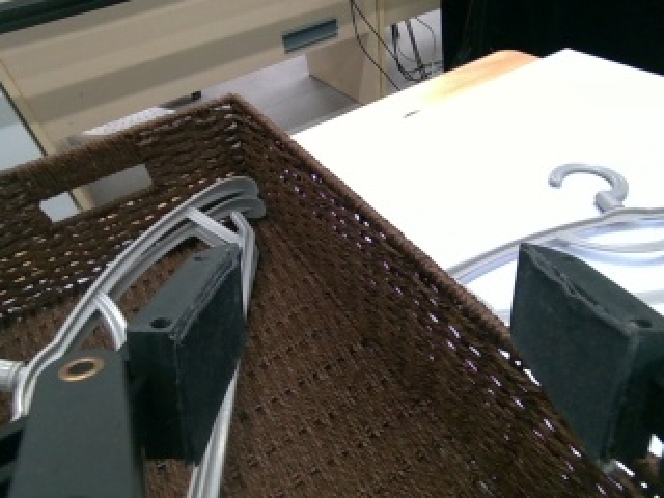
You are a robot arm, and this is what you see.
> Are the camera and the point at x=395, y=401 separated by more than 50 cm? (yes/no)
no
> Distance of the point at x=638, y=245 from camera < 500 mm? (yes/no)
yes
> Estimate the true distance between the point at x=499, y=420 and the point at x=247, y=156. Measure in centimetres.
About 27.4 cm, straight-line.
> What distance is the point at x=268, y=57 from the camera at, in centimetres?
Depth: 149.0 cm.
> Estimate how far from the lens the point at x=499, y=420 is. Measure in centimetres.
19.6 cm from the camera.
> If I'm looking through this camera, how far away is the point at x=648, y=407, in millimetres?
About 70 mm.
